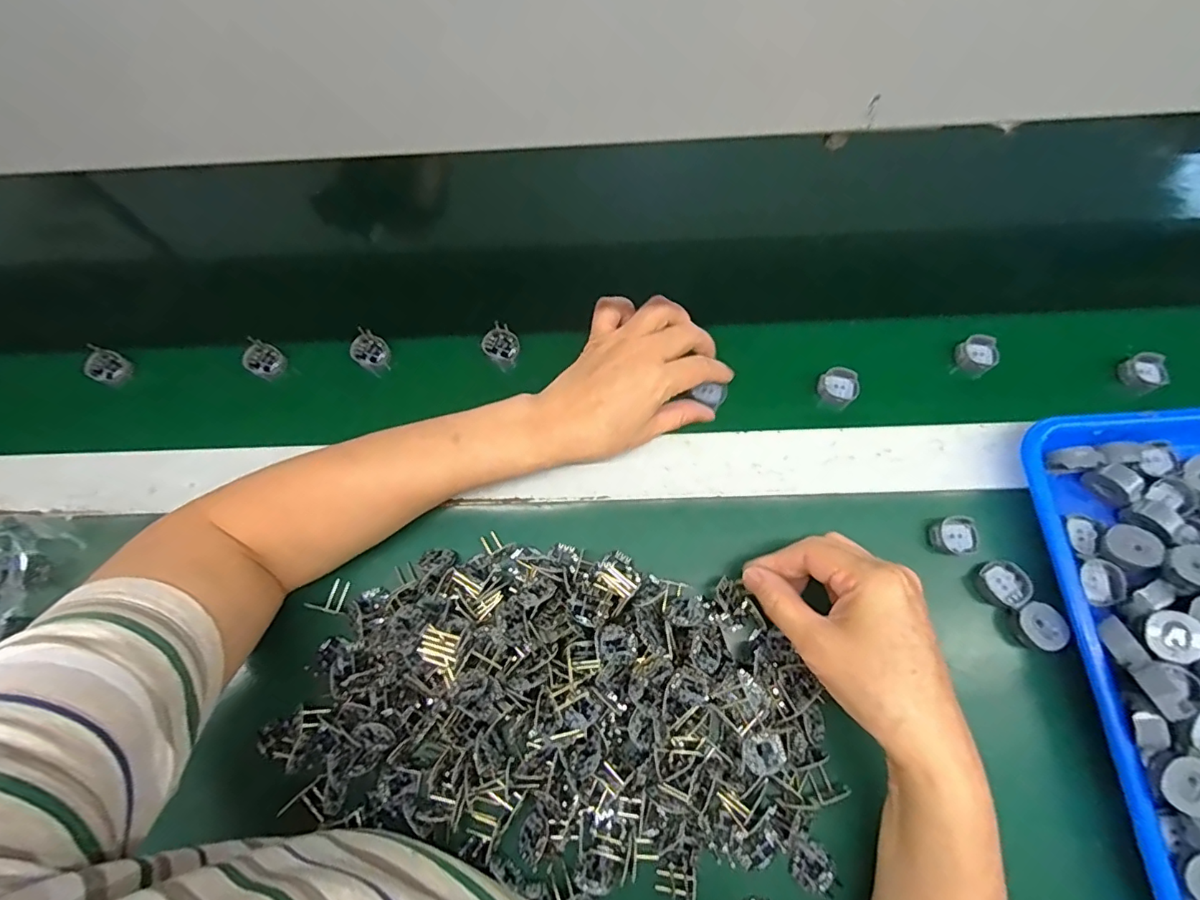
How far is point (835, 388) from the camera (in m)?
0.401
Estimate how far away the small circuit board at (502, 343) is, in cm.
42.9
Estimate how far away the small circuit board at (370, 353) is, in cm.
43.1
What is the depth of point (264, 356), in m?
0.431
